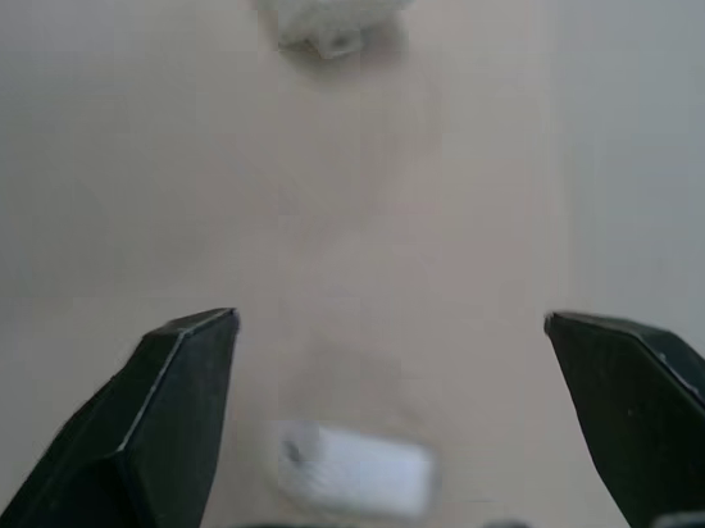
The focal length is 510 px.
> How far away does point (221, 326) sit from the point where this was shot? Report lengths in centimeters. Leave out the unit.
9.5
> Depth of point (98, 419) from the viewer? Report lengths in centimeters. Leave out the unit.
6.2
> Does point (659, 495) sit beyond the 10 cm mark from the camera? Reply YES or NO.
NO
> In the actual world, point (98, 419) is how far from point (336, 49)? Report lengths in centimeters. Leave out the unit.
18.4
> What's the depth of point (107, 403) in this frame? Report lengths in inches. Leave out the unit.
2.5
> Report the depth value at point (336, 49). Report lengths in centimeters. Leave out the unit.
20.9
